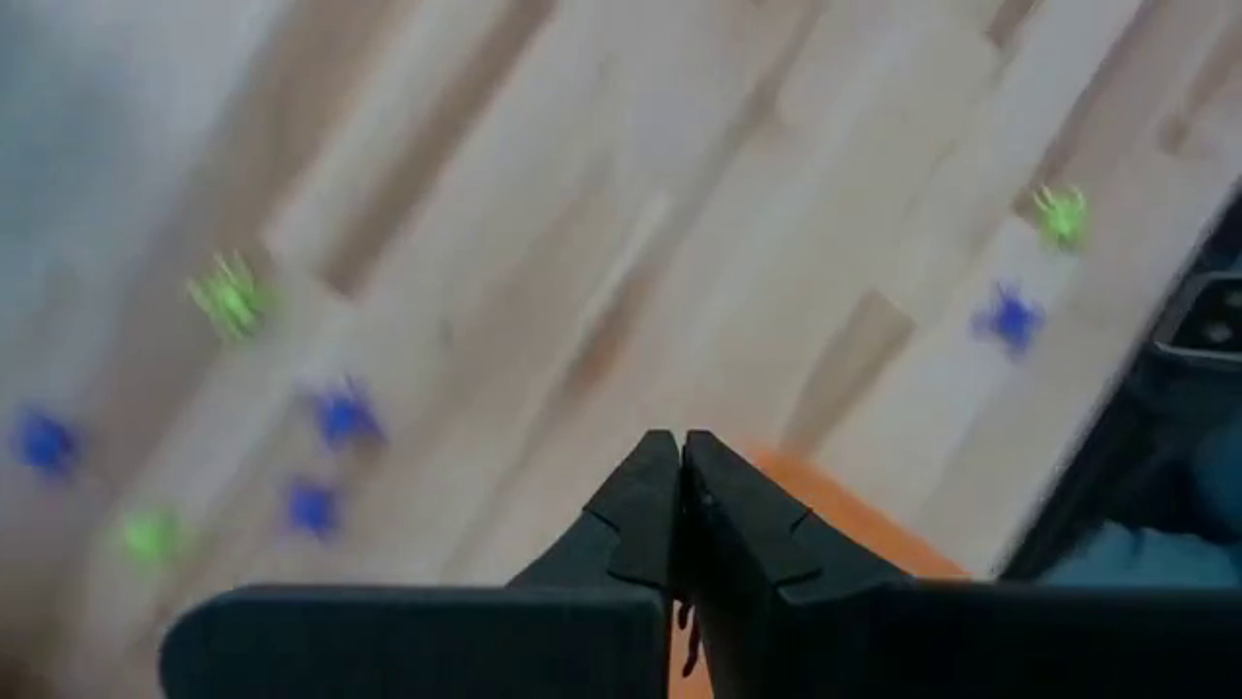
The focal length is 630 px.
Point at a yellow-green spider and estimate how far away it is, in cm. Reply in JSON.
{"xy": [229, 298], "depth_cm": 25.2}
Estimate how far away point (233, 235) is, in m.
0.251
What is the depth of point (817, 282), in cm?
28.4
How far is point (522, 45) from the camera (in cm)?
26.1
